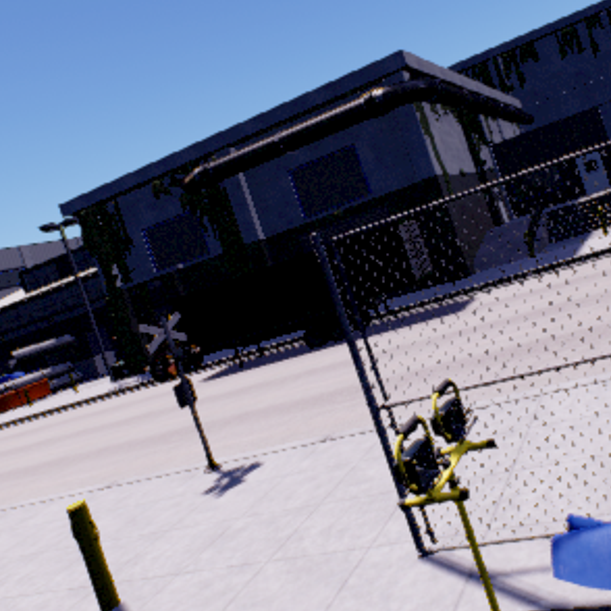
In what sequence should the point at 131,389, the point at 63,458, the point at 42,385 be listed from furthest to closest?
the point at 42,385, the point at 131,389, the point at 63,458

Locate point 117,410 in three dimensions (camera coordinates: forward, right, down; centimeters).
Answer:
(2883, -745, 411)

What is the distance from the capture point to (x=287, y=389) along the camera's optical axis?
756 inches

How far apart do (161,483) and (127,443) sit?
24.8ft

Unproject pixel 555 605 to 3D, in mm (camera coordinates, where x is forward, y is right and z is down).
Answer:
(4761, 1808, 2121)

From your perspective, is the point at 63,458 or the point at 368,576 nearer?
the point at 368,576

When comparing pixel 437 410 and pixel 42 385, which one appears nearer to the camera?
pixel 437 410

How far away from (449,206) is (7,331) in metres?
42.9

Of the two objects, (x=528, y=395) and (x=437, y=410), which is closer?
(x=437, y=410)

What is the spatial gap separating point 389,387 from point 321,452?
14.1ft

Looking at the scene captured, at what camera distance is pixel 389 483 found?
835 centimetres

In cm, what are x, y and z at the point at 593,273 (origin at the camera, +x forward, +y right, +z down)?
(2018, 921, -106)

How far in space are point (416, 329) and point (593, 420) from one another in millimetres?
13976

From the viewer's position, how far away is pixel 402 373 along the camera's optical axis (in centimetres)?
1581

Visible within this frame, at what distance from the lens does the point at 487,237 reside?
116ft

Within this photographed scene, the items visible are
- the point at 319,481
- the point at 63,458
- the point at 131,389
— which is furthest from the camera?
the point at 131,389

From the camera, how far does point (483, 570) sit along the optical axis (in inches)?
171

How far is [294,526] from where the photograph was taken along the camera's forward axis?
8.16 meters

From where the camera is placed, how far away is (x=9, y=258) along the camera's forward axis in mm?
75849

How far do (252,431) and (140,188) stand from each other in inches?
1011

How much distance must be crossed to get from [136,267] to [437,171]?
61.4ft

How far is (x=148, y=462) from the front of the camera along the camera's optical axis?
53.4 ft

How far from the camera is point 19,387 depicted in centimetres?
5167
